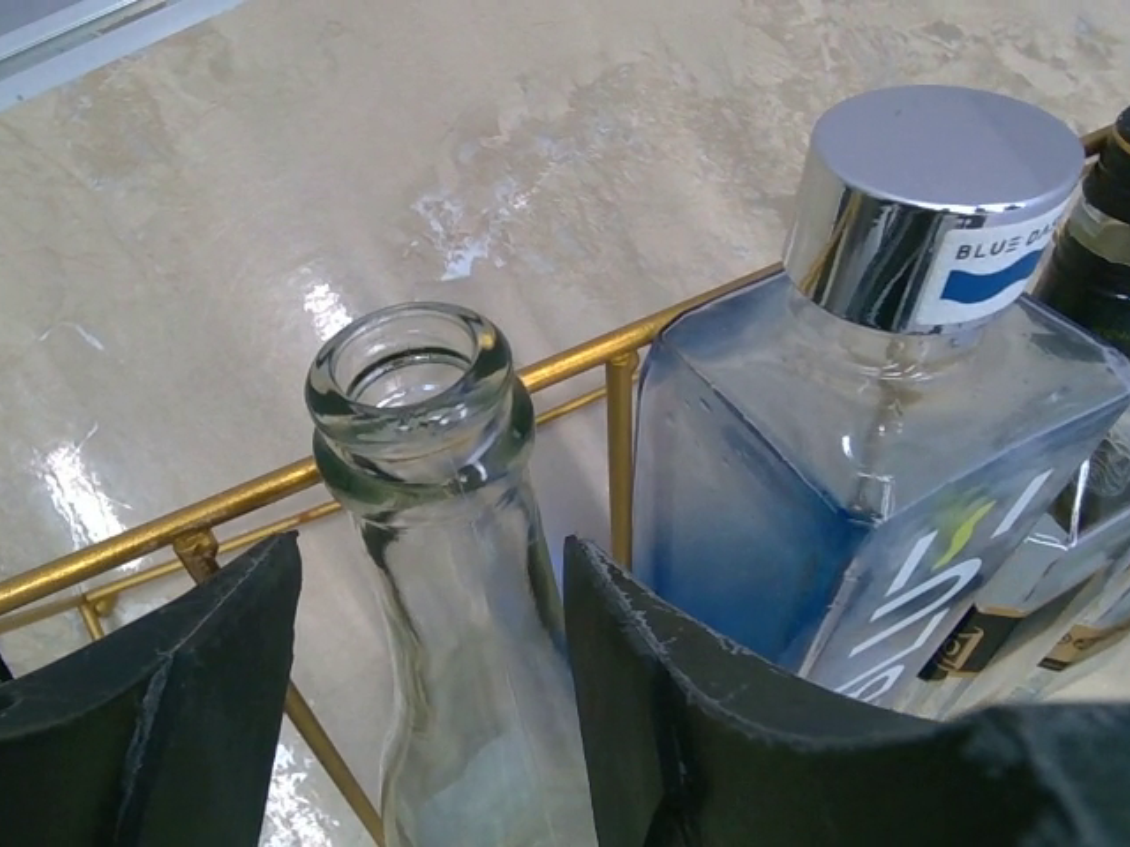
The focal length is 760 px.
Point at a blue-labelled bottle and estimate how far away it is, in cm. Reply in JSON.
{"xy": [880, 406], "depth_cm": 11.4}
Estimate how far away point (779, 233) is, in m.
0.38
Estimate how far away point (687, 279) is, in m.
0.37
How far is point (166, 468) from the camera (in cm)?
32.4
